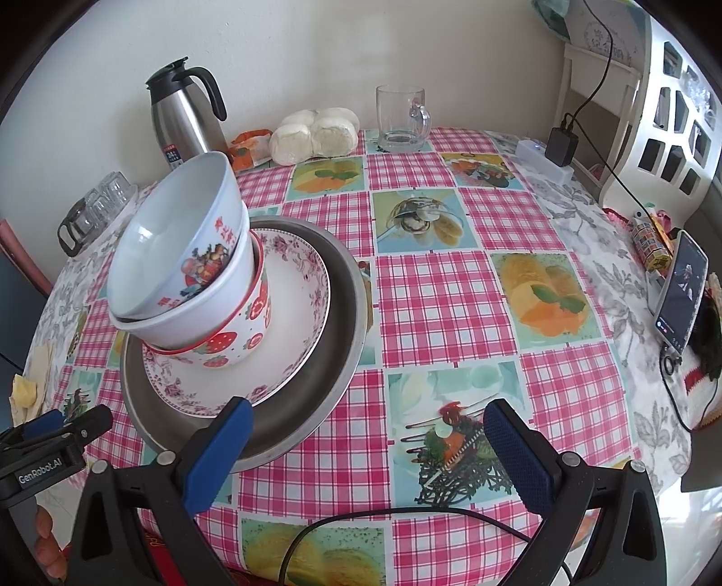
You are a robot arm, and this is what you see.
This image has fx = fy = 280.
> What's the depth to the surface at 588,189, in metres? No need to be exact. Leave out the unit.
0.36
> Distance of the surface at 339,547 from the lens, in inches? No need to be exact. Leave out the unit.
6
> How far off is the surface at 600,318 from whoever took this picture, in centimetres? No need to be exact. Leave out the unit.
23
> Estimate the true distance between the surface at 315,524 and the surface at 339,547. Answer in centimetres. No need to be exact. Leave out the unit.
3
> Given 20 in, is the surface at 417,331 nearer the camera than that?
Yes
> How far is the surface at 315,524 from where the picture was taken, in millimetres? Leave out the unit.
168
